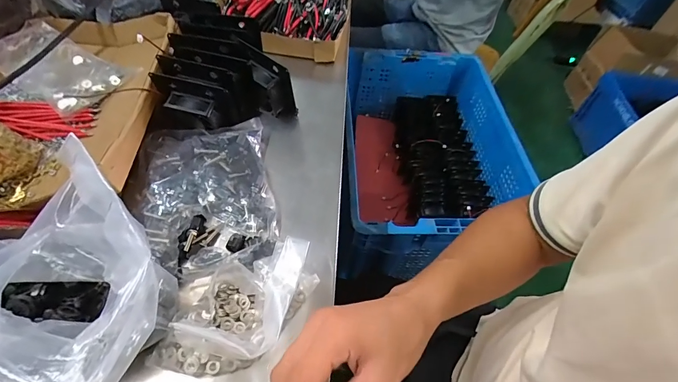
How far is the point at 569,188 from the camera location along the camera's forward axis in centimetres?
34.0

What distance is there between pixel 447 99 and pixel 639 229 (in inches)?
32.56

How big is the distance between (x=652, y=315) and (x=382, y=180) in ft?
2.44

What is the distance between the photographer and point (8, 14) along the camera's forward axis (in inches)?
20.23

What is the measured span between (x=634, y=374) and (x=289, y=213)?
12.98 inches

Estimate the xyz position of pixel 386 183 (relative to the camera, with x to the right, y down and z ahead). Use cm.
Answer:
(13.0, -2.1, 95.2)

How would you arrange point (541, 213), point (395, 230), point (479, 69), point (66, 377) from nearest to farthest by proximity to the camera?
1. point (66, 377)
2. point (541, 213)
3. point (395, 230)
4. point (479, 69)

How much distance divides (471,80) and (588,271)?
77.7 centimetres

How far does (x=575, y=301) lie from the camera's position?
303 millimetres

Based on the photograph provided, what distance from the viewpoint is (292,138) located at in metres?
0.50

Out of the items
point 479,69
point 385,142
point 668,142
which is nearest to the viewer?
point 668,142

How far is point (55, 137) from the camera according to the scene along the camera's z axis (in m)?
0.43

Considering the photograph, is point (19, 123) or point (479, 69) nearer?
point (19, 123)

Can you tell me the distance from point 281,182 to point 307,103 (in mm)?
168

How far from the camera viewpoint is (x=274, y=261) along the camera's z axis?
31.1cm

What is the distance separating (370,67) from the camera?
1002mm

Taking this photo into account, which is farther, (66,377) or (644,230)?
(644,230)

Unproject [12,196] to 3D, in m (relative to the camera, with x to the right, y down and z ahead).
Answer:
(-0.363, 0.006, 0.389)

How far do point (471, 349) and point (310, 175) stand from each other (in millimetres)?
316

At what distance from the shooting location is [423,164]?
0.90 m

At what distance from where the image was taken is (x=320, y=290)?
36.5cm

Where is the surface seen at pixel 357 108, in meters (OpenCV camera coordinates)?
(0.057, -0.260, 1.108)

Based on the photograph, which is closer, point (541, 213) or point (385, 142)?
point (541, 213)
